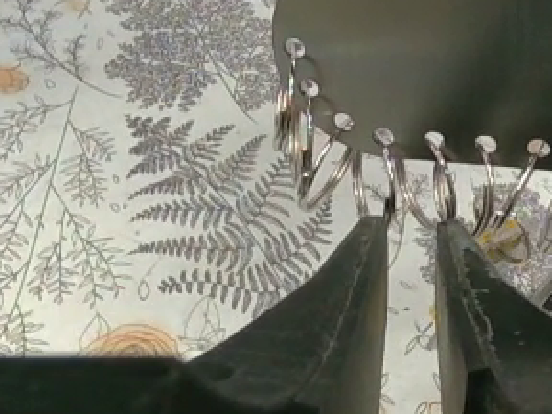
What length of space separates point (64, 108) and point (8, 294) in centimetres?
10.5

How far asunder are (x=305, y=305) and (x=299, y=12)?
0.063 meters

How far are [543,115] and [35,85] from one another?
0.325 m

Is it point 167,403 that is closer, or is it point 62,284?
point 167,403

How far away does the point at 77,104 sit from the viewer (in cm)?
40.0

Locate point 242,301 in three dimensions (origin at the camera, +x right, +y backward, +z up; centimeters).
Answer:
(-1.3, -34.2, -4.1)

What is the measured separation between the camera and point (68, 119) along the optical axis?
0.394m

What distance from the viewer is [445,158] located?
146mm

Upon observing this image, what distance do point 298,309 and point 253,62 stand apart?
346mm

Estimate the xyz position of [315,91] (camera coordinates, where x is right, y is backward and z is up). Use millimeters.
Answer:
(8, -147, 23)

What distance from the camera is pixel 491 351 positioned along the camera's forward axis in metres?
0.081

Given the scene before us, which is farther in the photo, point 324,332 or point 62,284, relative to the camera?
point 62,284

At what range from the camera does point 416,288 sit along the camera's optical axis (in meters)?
0.354

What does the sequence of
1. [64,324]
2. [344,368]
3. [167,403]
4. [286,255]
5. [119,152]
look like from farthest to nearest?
[119,152] → [286,255] → [64,324] → [344,368] → [167,403]

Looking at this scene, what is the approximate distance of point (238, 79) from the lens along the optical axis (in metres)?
0.423

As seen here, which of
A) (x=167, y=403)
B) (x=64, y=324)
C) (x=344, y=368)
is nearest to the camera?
(x=167, y=403)

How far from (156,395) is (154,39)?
1.365 feet

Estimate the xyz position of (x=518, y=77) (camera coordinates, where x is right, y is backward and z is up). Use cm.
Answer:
(4.3, -12.9, 2.3)

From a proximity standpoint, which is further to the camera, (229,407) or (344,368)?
(344,368)

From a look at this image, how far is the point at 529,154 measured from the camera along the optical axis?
137 millimetres

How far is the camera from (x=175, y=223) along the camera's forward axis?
0.363 m

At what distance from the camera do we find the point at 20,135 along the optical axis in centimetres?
38.5

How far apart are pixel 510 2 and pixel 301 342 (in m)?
0.071
